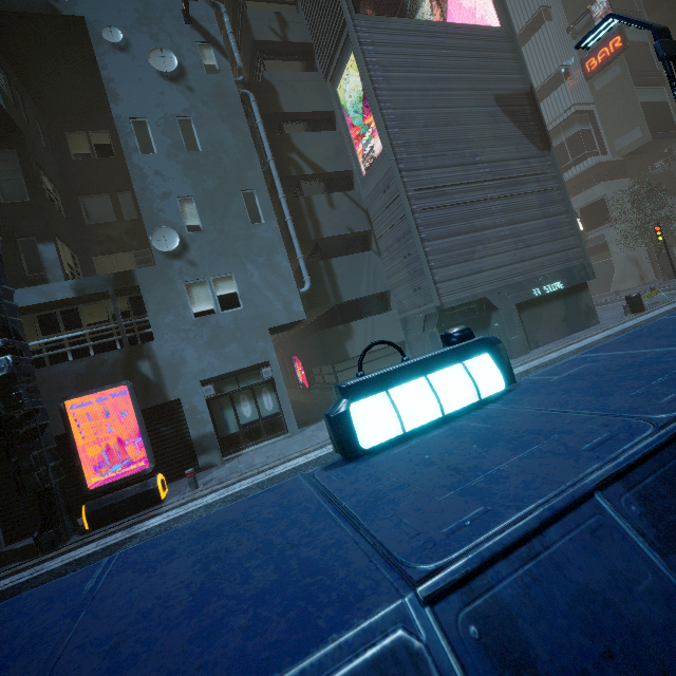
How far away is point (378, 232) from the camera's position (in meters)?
15.6

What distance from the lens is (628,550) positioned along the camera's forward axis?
94cm

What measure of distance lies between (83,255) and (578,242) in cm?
2270

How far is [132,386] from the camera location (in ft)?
30.5

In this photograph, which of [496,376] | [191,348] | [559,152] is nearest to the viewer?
[496,376]

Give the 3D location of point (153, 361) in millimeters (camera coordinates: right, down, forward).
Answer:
(-5986, 772, 10977)

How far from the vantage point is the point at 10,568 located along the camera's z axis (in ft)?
24.8

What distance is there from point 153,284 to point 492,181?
14481 millimetres

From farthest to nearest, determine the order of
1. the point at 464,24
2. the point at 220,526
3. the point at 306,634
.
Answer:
the point at 464,24 > the point at 220,526 > the point at 306,634

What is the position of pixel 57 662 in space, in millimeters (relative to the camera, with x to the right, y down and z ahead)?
(-804, 931, 969)

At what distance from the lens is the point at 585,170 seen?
31969 millimetres

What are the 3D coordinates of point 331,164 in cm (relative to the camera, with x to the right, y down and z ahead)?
(-32, -812, 1580)

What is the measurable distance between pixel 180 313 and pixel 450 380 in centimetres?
1116

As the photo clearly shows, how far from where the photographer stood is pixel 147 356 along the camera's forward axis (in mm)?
10930

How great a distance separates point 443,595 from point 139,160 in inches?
573

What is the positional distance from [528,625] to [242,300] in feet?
40.0

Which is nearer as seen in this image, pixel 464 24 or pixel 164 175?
pixel 164 175

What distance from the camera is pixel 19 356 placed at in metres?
8.12

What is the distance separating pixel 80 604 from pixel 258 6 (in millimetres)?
22631

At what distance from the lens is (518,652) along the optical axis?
77cm

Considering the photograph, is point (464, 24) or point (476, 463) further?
point (464, 24)

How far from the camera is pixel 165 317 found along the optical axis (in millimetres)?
11258

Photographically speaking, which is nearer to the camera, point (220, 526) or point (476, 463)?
point (476, 463)
